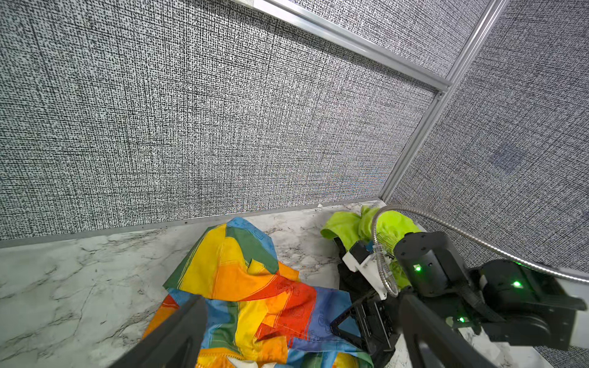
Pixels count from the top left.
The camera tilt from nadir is 58 deg.
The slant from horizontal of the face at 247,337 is 28 deg.
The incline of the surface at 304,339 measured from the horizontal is 5 deg.
